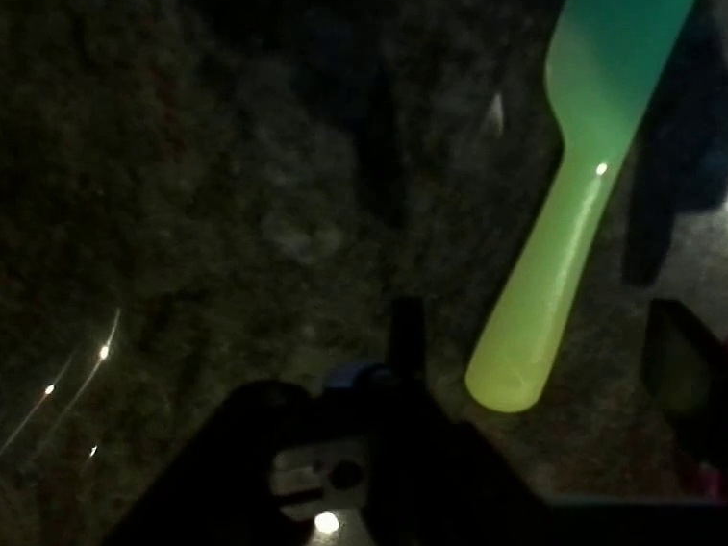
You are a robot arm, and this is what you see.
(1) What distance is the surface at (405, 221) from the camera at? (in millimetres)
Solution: 181 millimetres from the camera.
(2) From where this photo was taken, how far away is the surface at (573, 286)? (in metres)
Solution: About 0.177 metres from the camera.
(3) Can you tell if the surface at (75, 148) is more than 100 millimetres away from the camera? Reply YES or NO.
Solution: YES
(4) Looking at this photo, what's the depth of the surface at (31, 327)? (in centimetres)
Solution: That's 25.7 centimetres.
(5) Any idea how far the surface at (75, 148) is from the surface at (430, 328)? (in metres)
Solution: The distance is about 0.109 metres.
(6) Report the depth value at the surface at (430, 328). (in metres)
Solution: It's about 0.205 metres away.
